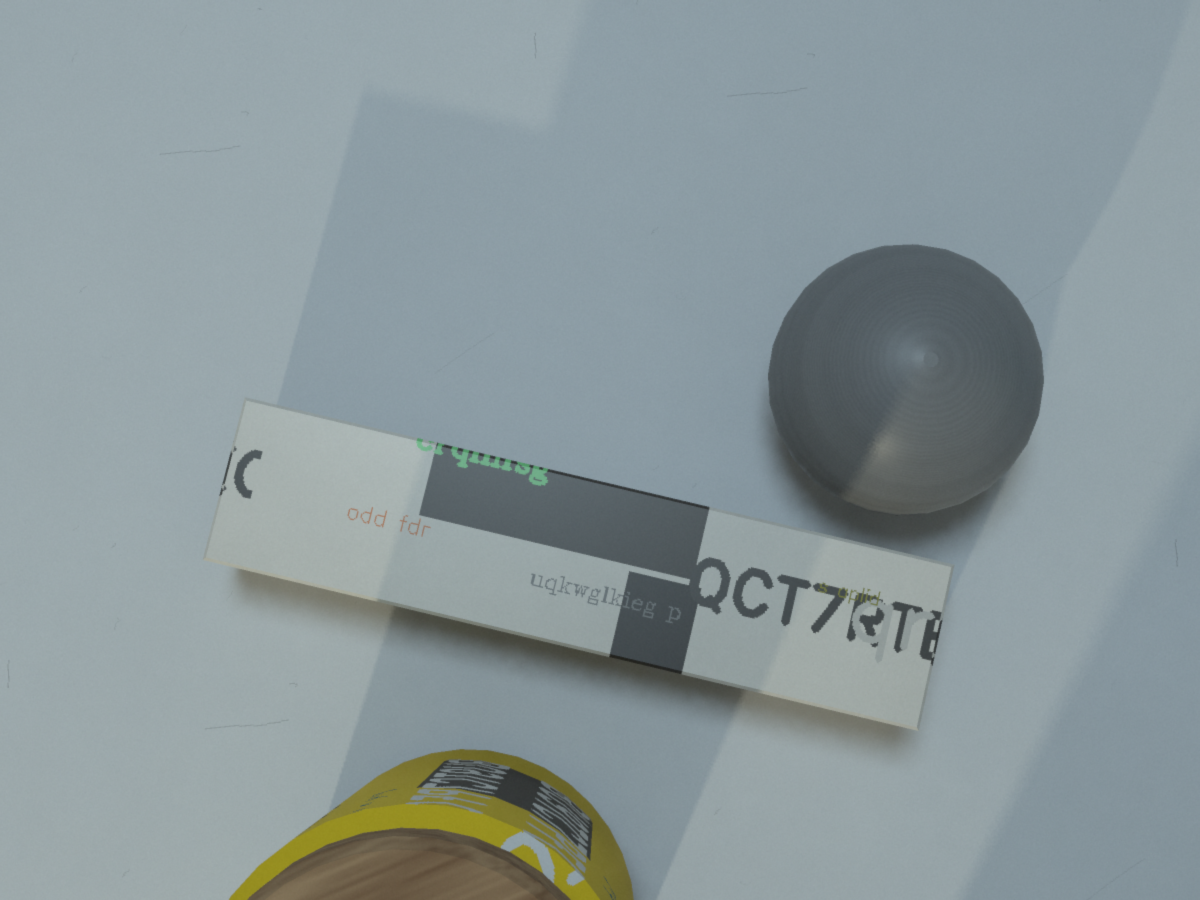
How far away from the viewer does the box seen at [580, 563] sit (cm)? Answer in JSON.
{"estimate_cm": 39.5}

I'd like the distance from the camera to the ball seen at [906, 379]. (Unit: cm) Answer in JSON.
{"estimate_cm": 36.9}

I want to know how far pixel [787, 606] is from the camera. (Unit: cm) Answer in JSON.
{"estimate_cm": 39.4}

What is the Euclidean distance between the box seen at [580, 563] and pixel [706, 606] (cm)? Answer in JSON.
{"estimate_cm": 3.2}

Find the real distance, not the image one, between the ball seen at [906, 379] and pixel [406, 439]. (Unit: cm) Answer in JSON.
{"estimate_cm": 12.1}

